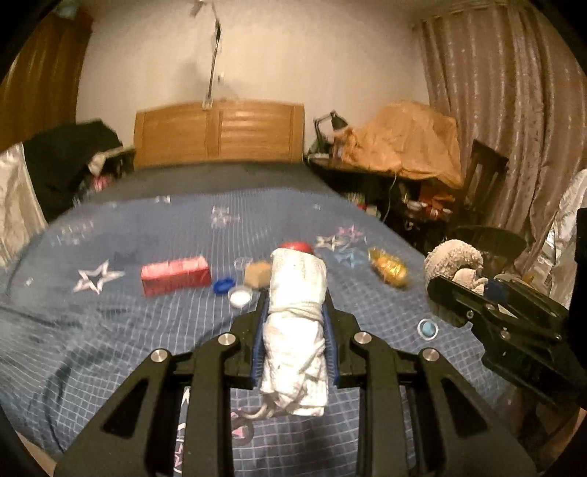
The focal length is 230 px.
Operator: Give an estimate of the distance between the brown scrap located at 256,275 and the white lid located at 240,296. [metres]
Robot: 0.045 metres.
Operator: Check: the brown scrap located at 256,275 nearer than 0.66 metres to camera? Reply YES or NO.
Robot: YES.
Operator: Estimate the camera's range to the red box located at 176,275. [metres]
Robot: 0.348 metres.
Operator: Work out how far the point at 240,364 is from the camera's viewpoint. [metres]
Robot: 0.069 metres.
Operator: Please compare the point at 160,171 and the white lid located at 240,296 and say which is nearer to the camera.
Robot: The white lid located at 240,296.
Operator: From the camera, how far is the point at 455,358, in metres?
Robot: 0.234 metres.
